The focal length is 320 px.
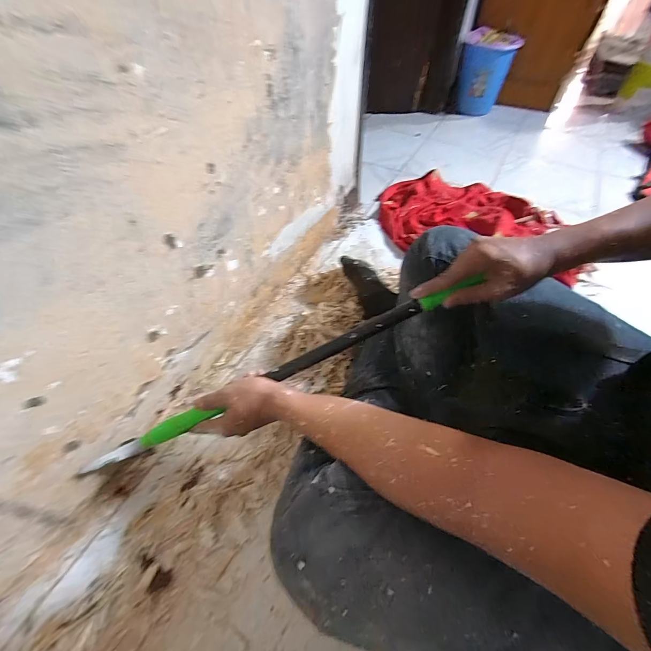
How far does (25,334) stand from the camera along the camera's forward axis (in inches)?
13.31

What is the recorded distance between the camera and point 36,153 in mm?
288

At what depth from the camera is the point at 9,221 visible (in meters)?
0.290

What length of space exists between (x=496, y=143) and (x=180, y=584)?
1.627 meters

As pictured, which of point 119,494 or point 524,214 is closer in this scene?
point 119,494

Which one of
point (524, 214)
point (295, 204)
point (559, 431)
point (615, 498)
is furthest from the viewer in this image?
point (524, 214)

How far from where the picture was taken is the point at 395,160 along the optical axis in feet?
3.916

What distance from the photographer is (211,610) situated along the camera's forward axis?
1.389ft

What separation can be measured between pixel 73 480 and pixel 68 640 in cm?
18.5

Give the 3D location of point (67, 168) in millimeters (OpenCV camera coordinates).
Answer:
(-249, -151, 312)

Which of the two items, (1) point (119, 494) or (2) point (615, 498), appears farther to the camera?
(1) point (119, 494)

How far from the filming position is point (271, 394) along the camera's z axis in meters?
0.421

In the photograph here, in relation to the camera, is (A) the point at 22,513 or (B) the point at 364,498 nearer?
(B) the point at 364,498

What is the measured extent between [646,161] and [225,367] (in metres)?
1.611

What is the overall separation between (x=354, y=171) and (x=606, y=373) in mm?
729

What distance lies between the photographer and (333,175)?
79.6 cm

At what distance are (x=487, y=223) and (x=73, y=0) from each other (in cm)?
87.9

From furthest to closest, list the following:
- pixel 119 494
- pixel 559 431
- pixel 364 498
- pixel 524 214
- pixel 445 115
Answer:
pixel 445 115
pixel 524 214
pixel 119 494
pixel 559 431
pixel 364 498

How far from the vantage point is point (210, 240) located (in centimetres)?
51.5

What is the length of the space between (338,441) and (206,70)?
0.470m

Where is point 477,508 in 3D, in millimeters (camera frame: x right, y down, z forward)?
(123, 148, 262)

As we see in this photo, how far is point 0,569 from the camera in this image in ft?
1.368

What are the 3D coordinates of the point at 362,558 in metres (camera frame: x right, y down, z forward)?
(0.033, 0.206, 0.287)
